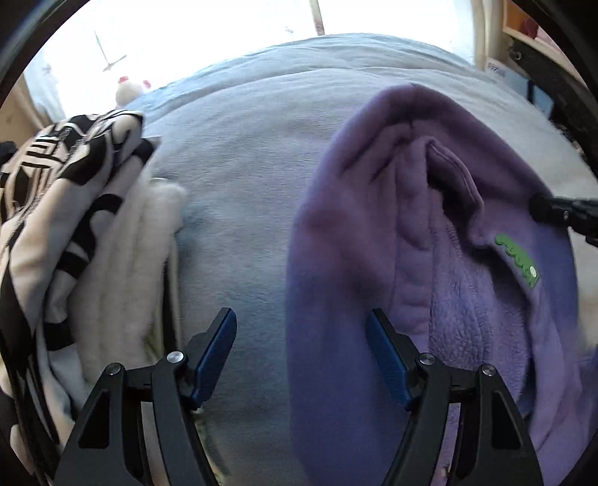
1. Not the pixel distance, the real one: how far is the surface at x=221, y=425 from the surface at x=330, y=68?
about 17.7 inches
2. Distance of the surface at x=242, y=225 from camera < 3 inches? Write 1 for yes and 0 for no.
0
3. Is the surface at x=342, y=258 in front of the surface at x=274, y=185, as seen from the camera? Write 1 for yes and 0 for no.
1
